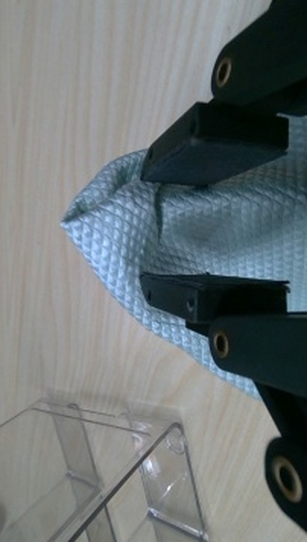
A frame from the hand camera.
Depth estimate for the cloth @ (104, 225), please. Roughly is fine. Estimated at 9 centimetres.
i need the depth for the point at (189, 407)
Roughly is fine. Looks like 20 centimetres.
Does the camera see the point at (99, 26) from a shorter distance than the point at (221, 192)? Nope
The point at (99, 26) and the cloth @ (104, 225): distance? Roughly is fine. Best guess: 14 centimetres.
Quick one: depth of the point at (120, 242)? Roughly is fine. Roughly 9 centimetres from the viewpoint.
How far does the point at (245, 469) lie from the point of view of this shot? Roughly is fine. About 19 centimetres.
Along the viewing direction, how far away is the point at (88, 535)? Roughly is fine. That's 32 centimetres.
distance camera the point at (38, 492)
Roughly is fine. That's 36 centimetres.
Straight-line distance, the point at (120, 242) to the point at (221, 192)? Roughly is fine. Around 3 centimetres.
